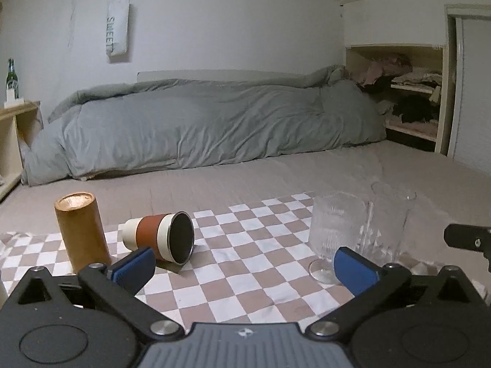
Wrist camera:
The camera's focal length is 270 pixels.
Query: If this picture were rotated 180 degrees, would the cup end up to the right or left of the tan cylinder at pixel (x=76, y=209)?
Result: left
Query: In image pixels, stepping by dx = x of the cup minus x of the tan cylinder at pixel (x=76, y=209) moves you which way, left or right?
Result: right
